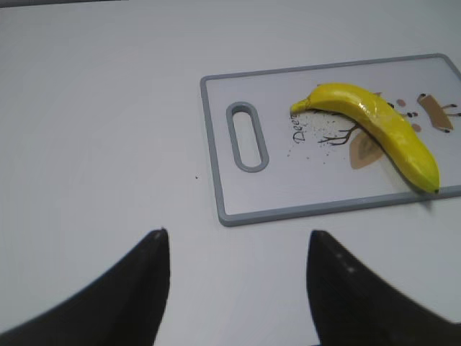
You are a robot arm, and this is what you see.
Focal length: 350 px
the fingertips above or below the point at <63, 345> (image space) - above
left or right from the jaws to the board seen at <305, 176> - right
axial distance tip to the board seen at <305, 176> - 26.2 cm
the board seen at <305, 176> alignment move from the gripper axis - right by 7.7 cm; down by 7.9 cm
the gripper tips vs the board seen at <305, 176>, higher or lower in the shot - lower
